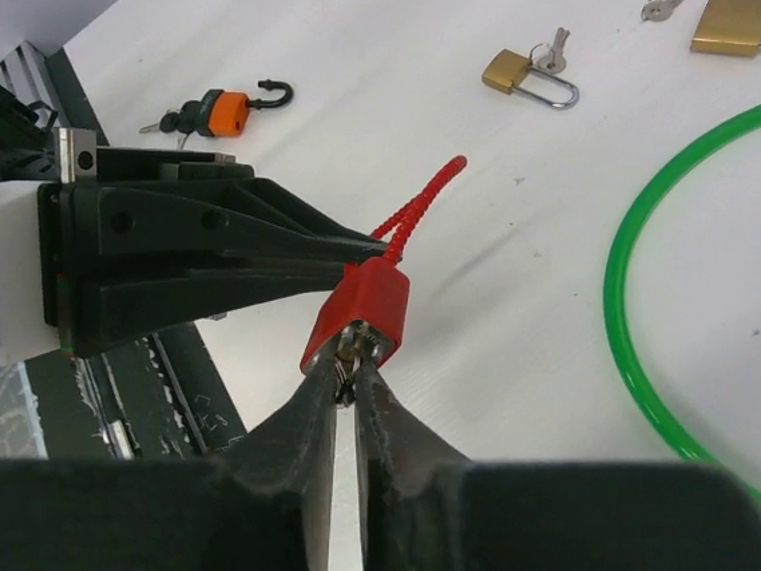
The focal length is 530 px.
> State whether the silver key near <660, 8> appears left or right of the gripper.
right
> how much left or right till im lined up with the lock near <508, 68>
right: 12.3 centimeters
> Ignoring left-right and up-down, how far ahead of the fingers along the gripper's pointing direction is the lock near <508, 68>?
about 31.7 centimeters
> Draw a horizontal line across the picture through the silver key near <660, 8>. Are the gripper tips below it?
yes
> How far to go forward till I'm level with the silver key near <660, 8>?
about 33.7 centimeters
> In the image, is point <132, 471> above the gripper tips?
no
